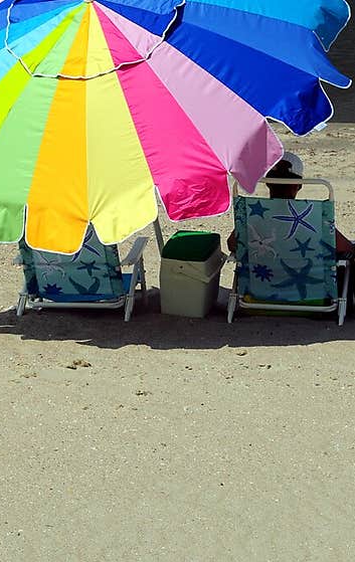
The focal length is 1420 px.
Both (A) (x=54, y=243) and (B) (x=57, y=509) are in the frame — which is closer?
(B) (x=57, y=509)

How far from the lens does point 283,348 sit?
7.52m

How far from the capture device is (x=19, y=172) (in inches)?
284

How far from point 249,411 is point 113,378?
0.90 metres

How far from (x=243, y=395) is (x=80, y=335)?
154cm

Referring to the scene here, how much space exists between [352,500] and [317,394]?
1223mm

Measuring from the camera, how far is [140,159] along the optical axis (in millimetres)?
7053

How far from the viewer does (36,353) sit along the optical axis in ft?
24.8

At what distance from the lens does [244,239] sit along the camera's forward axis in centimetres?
783

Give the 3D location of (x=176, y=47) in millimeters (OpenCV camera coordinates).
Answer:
(-5, -1196, 7248)

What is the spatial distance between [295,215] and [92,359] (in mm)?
1337

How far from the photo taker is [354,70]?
2432cm

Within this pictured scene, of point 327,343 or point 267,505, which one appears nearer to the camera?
point 267,505

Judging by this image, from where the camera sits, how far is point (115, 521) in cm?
537

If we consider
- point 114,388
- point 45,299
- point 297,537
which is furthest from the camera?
point 45,299

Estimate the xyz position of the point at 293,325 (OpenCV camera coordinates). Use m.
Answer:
(0.65, 0.25, 7.96)

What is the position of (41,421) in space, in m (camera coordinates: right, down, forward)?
(-0.61, 0.63, 6.40)

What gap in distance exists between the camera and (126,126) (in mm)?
7140

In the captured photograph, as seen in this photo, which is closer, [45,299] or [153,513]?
[153,513]

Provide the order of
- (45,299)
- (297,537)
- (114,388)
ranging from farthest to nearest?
(45,299) > (114,388) > (297,537)

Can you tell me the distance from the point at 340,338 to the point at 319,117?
134cm

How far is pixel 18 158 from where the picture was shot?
7.25 m

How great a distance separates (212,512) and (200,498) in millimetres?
136
